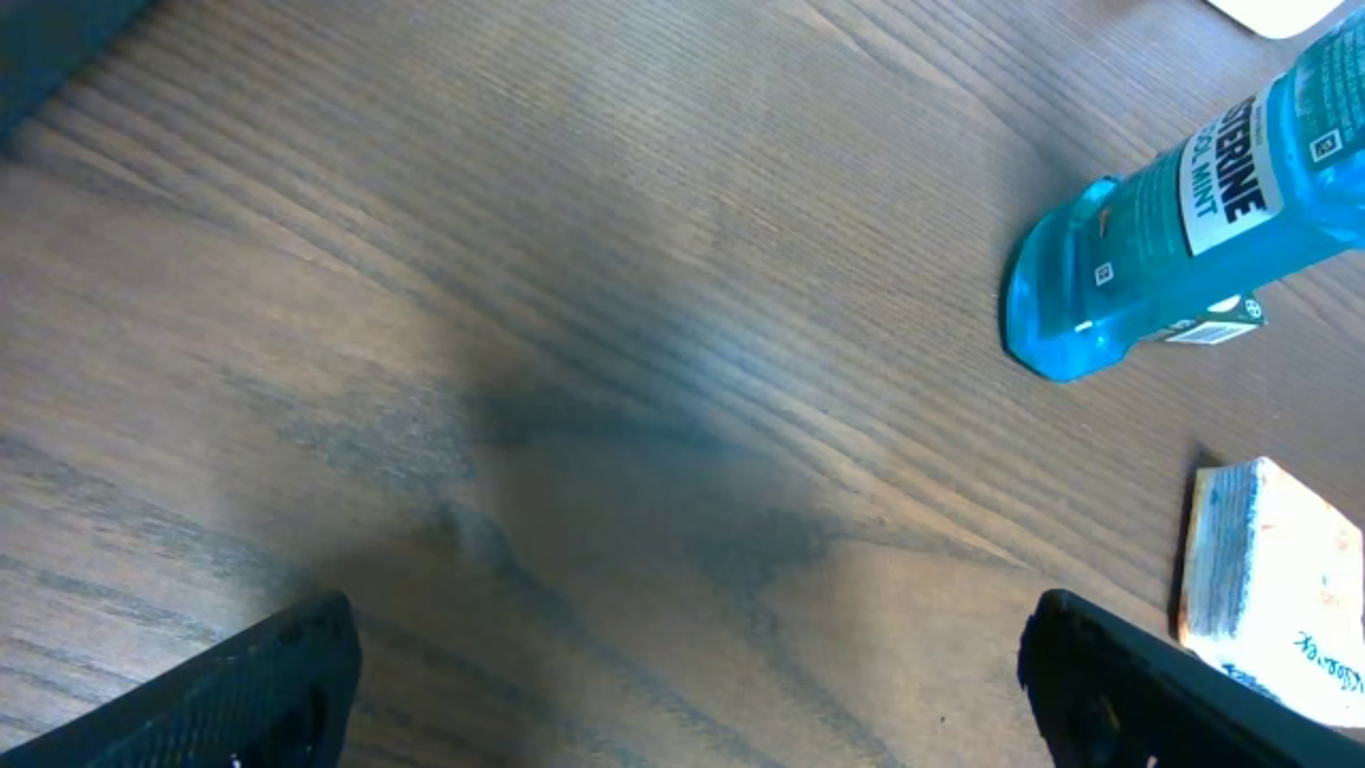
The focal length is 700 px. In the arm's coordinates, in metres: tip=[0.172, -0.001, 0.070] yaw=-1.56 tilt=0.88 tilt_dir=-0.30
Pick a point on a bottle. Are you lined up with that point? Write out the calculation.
Bottle: at (1174, 237)
Spot straight below the gripper: (561, 639)
Error right in the image: about 0.153 m
Error up in the image: about 0.107 m
Image right, in the arm's axes = (cos(yaw), sin(yaw)) = (cos(-1.56), sin(-1.56)) = (0.011, -1.000)
Image up, in the arm's axes = (-sin(yaw), cos(yaw)) = (1.000, 0.011)
Move = error right * image right + error up * image up = 0.153 * (0.011, -1.000) + 0.107 * (1.000, 0.011) = (0.109, -0.152) m
New position = tip + move = (0.172, -0.001) + (0.109, -0.152) = (0.281, -0.153) m
Distance to move = sqrt(0.109^2 + (-0.152)^2) = 0.187 m
Lined up (within 0.02 m)? 0.187 >= 0.02, so no
